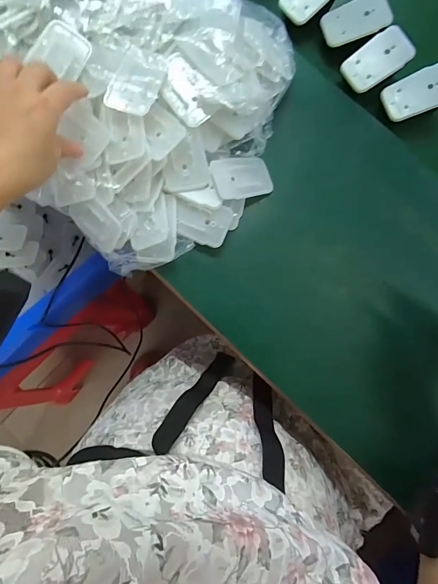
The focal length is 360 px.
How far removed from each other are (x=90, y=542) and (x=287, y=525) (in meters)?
0.14

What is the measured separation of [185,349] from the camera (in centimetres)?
51.3

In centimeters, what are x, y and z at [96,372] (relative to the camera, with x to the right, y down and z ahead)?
(-36.1, 23.6, 105.5)

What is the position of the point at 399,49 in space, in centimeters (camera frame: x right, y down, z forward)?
(18.9, -25.4, 36.3)

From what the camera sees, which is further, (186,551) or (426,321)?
(426,321)

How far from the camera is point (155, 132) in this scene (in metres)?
0.34

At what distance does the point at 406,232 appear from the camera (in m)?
0.39

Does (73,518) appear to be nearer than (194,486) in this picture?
Yes

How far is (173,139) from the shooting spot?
0.34 metres

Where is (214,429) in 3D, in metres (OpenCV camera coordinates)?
(-0.005, 0.141, 0.371)

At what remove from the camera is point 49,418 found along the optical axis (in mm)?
1006

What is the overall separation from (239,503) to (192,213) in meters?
0.26

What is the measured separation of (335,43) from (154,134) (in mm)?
232

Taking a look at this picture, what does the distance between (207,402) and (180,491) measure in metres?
0.20

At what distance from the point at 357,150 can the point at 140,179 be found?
0.25 meters

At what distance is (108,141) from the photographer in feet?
1.09

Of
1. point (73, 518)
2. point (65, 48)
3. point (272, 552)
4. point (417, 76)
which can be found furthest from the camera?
point (417, 76)

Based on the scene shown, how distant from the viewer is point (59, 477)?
193 mm

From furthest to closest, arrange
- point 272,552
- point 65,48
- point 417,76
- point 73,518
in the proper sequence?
point 417,76 > point 65,48 > point 272,552 > point 73,518

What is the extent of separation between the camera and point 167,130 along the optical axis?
13.33 inches

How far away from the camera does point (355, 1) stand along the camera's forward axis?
0.37m

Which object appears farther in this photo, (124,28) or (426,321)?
(426,321)

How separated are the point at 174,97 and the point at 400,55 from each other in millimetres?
241
